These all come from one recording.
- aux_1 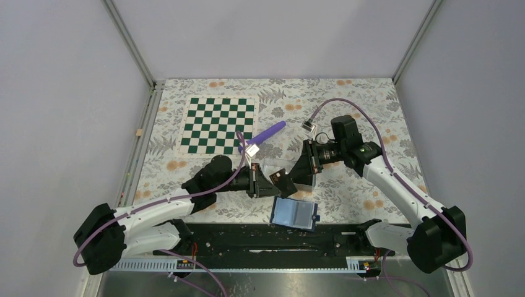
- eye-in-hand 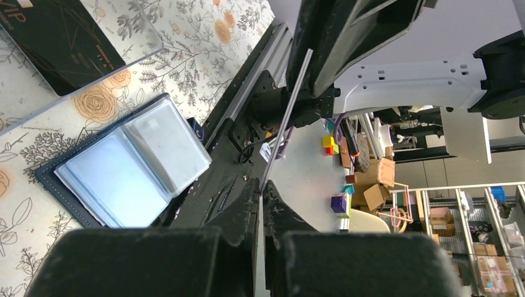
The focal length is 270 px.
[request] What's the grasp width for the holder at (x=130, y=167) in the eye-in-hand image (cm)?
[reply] About 10.0 cm.
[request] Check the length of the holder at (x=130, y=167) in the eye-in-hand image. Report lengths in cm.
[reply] I'd say 14.4 cm.
